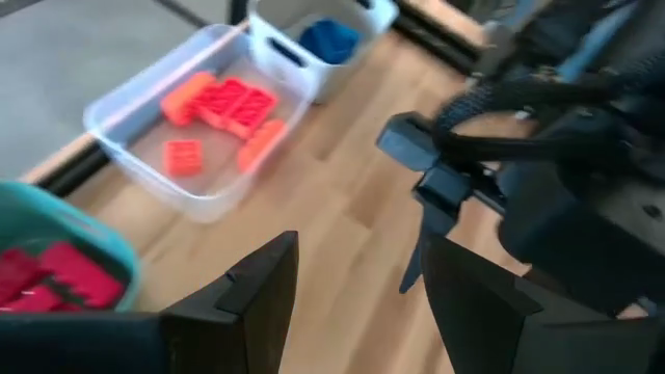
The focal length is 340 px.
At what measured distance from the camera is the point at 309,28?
475 millimetres

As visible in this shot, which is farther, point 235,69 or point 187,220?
point 235,69

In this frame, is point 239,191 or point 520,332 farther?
point 239,191

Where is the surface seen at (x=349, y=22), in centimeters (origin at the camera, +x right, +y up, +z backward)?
(2.4, 27.2, -54.2)

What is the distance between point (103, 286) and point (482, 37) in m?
0.75

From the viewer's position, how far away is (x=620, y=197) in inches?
6.16

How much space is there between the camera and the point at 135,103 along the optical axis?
333 millimetres

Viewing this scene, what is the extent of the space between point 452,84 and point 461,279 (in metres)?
0.57

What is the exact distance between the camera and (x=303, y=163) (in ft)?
1.38

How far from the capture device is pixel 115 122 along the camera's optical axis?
1.057ft

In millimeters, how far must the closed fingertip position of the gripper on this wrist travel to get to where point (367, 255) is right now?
284

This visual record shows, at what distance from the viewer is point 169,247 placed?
1.082 ft

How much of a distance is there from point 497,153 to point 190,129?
13.26 inches

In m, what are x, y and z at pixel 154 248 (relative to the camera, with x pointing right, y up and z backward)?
(-0.175, -0.057, -0.325)

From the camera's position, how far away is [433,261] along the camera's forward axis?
3.74 inches

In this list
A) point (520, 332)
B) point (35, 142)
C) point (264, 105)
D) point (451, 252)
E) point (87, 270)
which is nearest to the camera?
point (520, 332)

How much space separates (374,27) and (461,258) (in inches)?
20.31

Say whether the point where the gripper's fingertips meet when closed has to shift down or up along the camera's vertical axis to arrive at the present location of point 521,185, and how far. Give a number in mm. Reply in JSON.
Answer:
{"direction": "up", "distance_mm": 22}

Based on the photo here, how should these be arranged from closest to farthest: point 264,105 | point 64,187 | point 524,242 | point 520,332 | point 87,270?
point 520,332, point 524,242, point 87,270, point 64,187, point 264,105

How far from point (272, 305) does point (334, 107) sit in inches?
16.97

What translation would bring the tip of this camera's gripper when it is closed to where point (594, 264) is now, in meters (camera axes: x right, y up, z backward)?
(0.119, -0.018, -0.056)

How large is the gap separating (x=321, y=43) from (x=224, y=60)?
13.7 cm

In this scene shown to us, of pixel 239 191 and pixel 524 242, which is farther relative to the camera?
pixel 239 191

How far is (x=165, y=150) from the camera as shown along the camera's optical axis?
0.37 meters

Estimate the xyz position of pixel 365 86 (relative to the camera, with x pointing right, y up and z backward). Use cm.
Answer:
(4.7, 16.0, -51.9)

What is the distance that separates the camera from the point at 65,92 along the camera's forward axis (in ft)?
4.21

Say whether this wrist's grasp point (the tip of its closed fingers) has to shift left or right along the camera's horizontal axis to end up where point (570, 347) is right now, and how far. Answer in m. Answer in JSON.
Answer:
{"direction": "right", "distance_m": 0.025}
